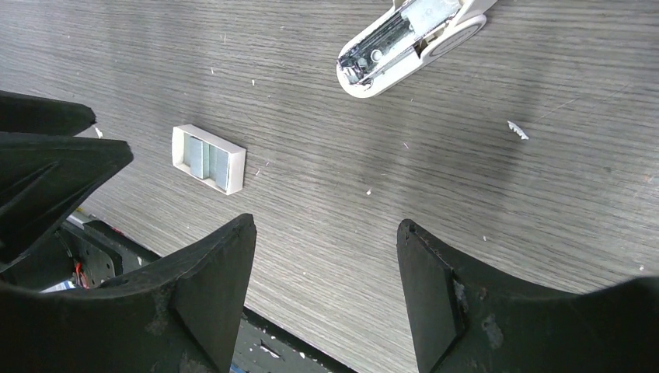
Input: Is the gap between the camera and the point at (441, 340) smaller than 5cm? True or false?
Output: false
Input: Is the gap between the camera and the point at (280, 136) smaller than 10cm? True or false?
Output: false
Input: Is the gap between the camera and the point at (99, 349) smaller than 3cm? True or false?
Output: false
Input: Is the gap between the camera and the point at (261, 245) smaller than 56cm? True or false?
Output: true
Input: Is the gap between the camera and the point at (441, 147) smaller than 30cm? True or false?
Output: true
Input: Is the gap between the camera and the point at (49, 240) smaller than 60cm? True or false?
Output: true
